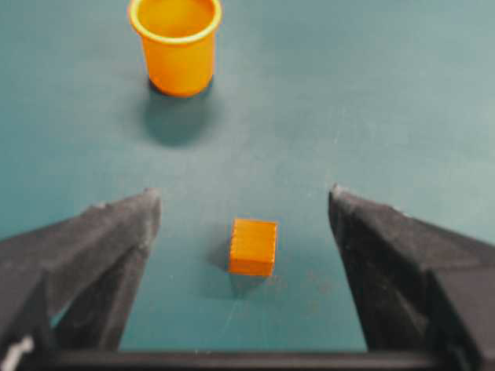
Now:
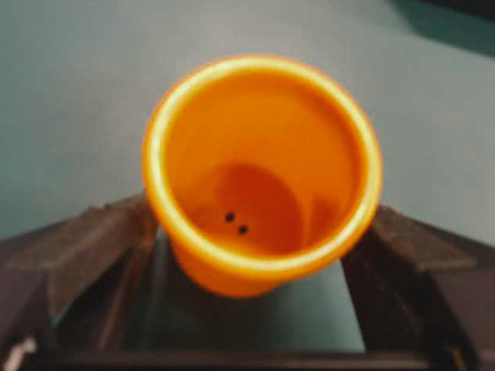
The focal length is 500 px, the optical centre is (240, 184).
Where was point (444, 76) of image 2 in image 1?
out of view
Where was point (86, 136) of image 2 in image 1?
[98, 39]
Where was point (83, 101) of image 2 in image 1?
[95, 26]
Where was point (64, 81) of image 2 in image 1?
[85, 19]
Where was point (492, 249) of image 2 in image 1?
on the gripper
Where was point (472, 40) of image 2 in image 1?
out of view
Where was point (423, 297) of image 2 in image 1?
on the gripper
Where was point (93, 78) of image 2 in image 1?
[98, 16]
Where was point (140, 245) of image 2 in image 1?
on the gripper
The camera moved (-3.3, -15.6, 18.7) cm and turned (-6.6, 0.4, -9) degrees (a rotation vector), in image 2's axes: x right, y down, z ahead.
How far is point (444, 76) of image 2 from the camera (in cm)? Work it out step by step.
Same point in image 1: out of view, so can't triangulate
Depth ~ 21.8 cm
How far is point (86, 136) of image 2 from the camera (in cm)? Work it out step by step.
Same point in image 1: (98, 39)
Lens distortion: small
Corrected for the turn = (98, 39) rotated by (6.6, -0.4, 9) degrees = (118, -48)
Shift in y = -48 - 136 = -184 px
Pixels from centre = -48 - 184 = -232 px
Depth = (focal length * move down - pixels from centre * move ahead) / shift = (500 * (-15.6) - (-232) * 18.7) / (-184) = (-7800 - (-4338.4)) / (-184) = -3461.6 / (-184) = 18.8 cm
